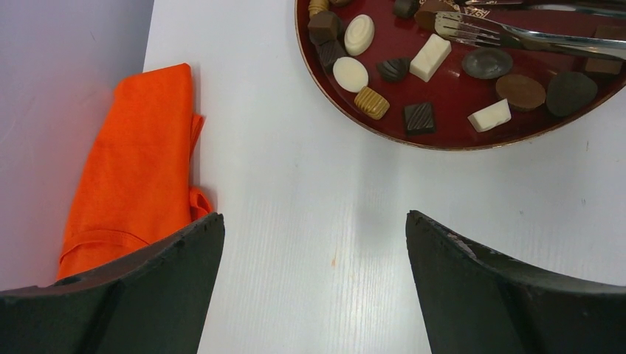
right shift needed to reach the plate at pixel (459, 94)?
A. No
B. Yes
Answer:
B
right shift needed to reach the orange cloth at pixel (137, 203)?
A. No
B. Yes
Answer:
A
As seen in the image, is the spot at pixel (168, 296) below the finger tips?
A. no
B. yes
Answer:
B
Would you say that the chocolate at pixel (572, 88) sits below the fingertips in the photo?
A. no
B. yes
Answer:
A
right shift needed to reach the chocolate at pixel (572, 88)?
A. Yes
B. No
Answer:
A
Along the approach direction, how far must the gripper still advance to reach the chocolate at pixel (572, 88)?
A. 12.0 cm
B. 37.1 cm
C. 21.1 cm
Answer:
A
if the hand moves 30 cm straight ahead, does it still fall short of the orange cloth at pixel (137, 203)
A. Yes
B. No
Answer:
B
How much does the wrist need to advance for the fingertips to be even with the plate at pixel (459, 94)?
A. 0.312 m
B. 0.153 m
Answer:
B
